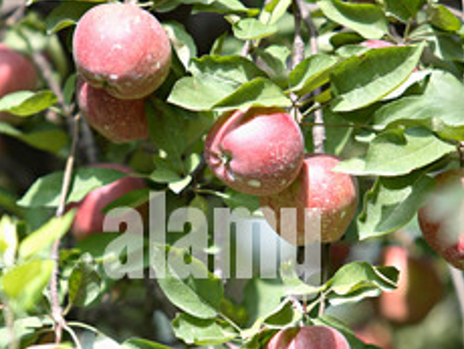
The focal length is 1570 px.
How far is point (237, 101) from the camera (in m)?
1.169
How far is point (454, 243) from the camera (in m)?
1.183
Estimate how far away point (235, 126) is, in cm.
117.9
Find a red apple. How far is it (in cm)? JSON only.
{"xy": [255, 150], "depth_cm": 115.3}
